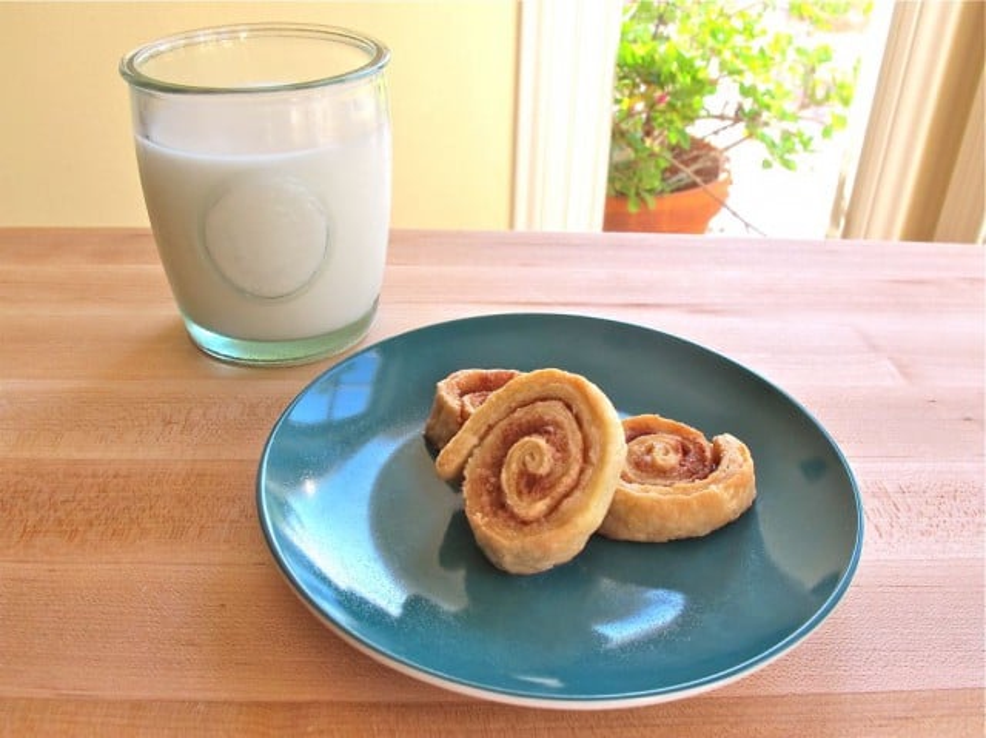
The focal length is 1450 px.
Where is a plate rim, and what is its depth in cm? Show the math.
Location: (569, 700)
Opposite edges: (259, 515), (855, 570)
Size in pixels = sqrt((855 - 259)^2 + (570 - 515)^2) = 599 px
Actual size ≈ 15.7 cm
Distance from the camera = focal length * actual size / size in pixels = 1450 * 15.7 / 599 = 38.0 cm
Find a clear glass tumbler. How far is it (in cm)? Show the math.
Location: (265, 184)
Opposite edges: (244, 26), (293, 362)
Size in pixels = sqrt((293 - 244)^2 + (362 - 26)^2) = 340 px
Actual size ≈ 12.0 cm
Distance from the camera = focal length * actual size / size in pixels = 1450 * 12.0 / 340 = 51.2 cm
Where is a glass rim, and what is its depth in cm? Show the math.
Location: (244, 33)
Opposite edges: (120, 60), (389, 51)
Size in pixels = sqrt((389 - 120)^2 + (60 - 51)^2) = 269 px
Actual size ≈ 9.8 cm
Distance from the camera = focal length * actual size / size in pixels = 1450 * 9.8 / 269 = 52.8 cm
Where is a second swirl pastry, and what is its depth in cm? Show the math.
Location: (536, 469)
Opposite edges: (504, 569), (567, 373)
Size in pixels = sqrt((567 - 504)^2 + (569 - 373)^2) = 206 px
Actual size ≈ 6.2 cm
Distance from the camera = focal length * actual size / size in pixels = 1450 * 6.2 / 206 = 43.6 cm
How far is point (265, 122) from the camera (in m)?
0.493
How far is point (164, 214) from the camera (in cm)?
51.2
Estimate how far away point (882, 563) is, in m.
0.449
